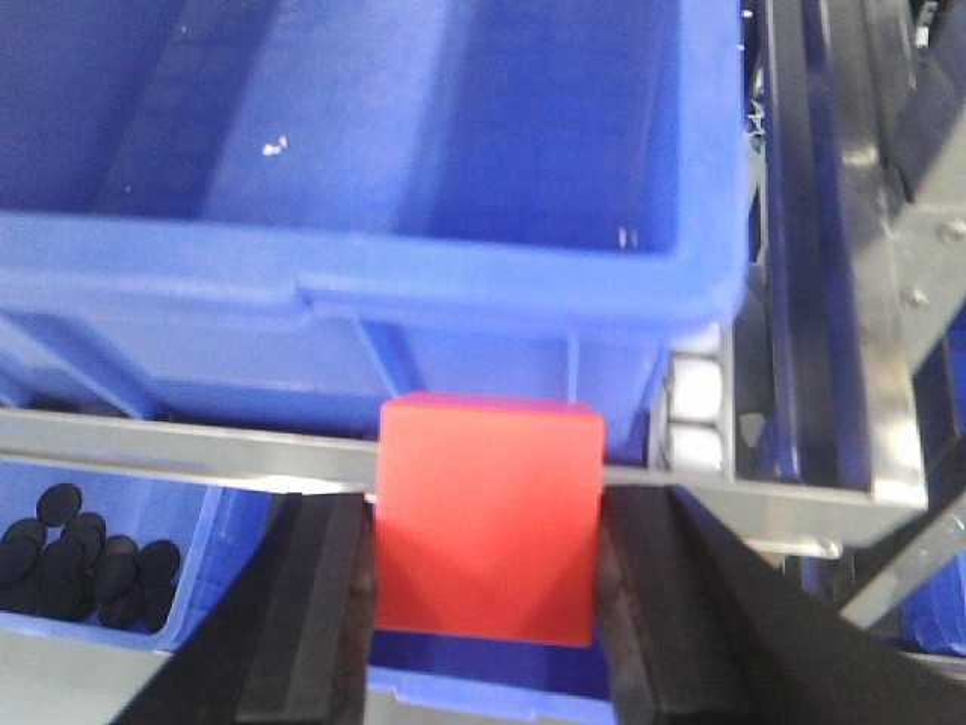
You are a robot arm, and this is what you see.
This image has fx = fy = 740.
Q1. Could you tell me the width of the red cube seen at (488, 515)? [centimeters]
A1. 3.3 centimeters wide.

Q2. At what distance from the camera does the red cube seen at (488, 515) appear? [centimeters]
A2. The camera is 11.0 centimeters from the red cube seen at (488, 515).

